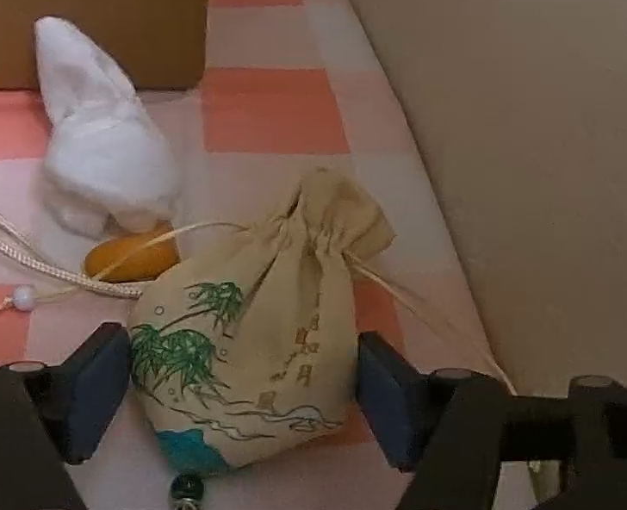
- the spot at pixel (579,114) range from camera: 15 cm.
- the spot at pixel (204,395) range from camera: 15 cm.
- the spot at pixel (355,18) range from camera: 31 cm.
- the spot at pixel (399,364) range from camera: 12 cm.
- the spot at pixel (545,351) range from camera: 17 cm.
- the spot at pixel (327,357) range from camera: 15 cm.
